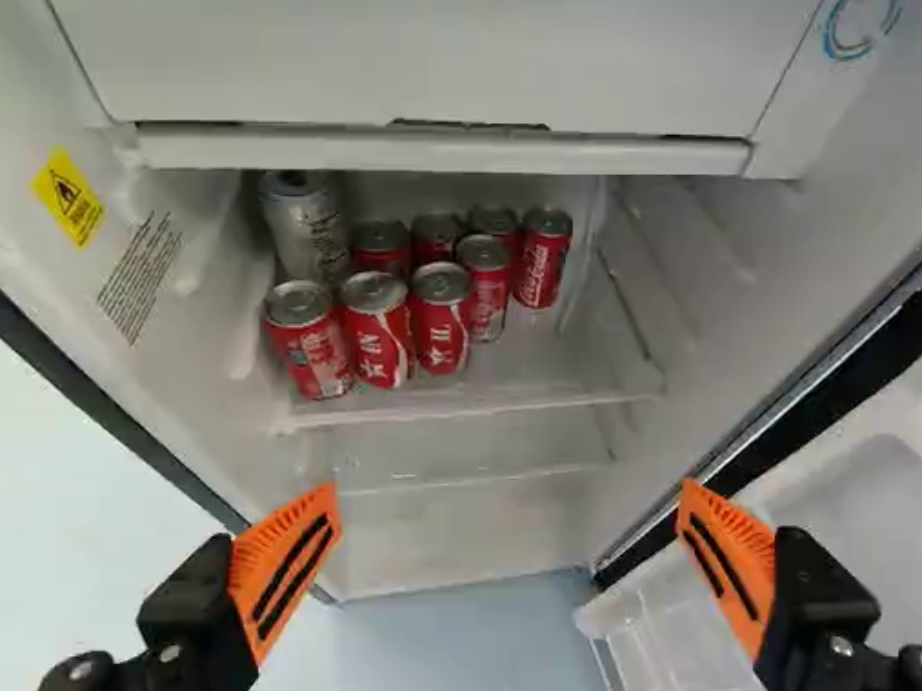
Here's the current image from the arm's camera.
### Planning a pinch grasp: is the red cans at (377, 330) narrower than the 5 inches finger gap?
yes

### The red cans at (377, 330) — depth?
14.5 inches or so.

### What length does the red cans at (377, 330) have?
close to 4.3 inches

